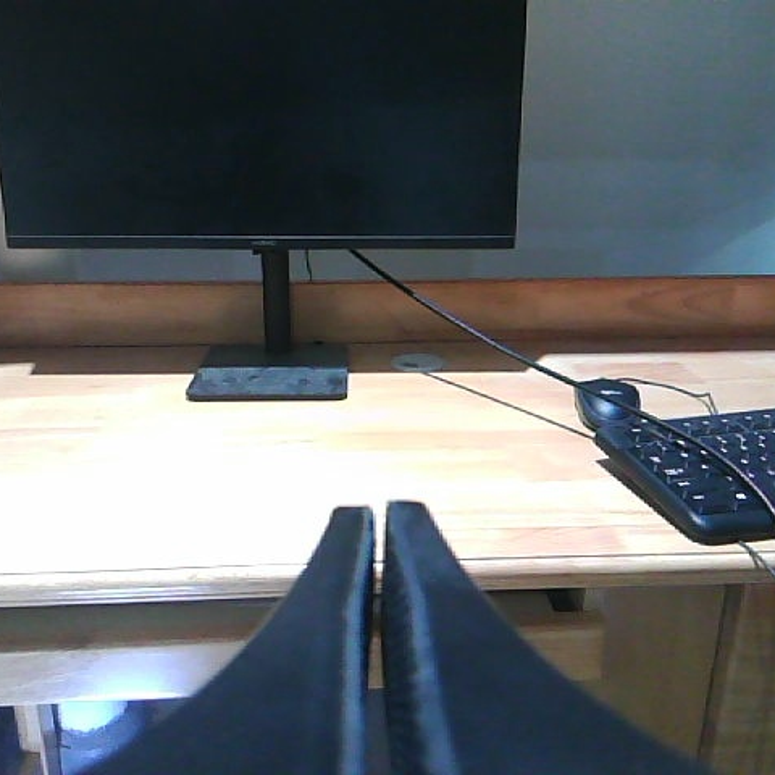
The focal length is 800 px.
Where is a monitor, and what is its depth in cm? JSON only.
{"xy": [257, 121], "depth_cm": 83.0}
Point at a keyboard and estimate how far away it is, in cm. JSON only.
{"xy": [766, 460], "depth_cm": 67.1}
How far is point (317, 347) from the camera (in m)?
1.007
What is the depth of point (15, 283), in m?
1.004
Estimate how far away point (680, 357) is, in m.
1.006
